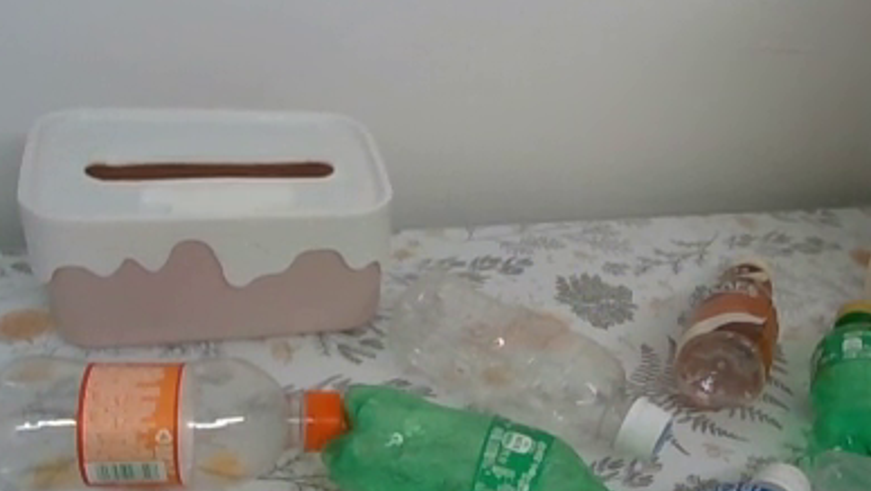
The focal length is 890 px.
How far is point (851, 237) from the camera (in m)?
0.769
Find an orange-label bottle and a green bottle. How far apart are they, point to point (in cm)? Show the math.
Orange-label bottle: pixel (127, 399), depth ≈ 39.3 cm
Green bottle: pixel (487, 478), depth ≈ 40.3 cm
Gap in the image plane ≈ 16.4 cm
Depth gap = 40.3 - 39.3 = 1.0 cm
Distance = √(gap in the image plane² + depth gap²) = √(16.4² + 1.0²) = 16.4 cm
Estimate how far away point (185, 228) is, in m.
0.458
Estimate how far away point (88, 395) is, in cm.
39.0
